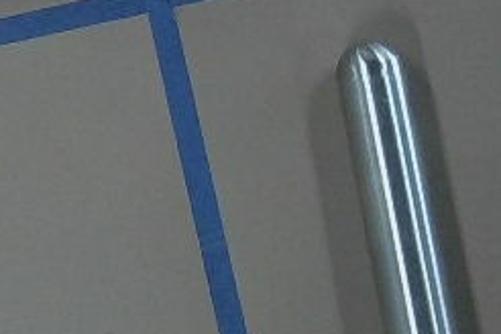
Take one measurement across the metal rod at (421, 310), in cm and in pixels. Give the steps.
Actual size ≈ 2.3 cm
Edge pixels: (383, 317), (449, 305)
Size in pixels = √((449 - 383)² + (317 - 305)²) = 67 px
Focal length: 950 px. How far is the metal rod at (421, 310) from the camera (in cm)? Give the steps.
Distance from the camera = focal length · actual size / size in pixels = 950 · 2.3 / 67 = 32.6 cm
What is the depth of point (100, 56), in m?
0.347
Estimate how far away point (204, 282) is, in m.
0.345
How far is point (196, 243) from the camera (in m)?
0.346
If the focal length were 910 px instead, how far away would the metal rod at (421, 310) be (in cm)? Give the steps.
Distance from the camera = focal length · actual size / size in pixels = 910 · 2.3 / 67 = 31.2 cm
